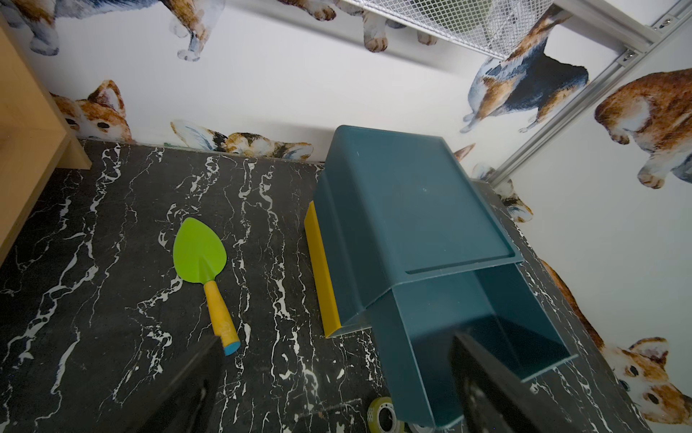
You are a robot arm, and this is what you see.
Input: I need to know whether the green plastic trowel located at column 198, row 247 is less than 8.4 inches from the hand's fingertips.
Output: no
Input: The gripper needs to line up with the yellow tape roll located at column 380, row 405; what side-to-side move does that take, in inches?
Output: right by 2.3 inches
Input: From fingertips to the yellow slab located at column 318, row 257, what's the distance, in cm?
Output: 30.1 centimeters
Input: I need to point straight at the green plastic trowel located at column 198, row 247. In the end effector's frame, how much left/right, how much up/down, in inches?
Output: left by 8.8 inches; down by 5.3 inches
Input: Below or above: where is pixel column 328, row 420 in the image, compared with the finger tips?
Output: below
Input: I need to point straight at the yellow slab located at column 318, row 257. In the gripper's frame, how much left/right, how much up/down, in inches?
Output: left by 1.3 inches; down by 6.0 inches
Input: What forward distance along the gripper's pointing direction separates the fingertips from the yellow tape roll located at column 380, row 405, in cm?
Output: 12.6 centimeters
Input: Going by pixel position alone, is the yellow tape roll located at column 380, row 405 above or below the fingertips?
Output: below
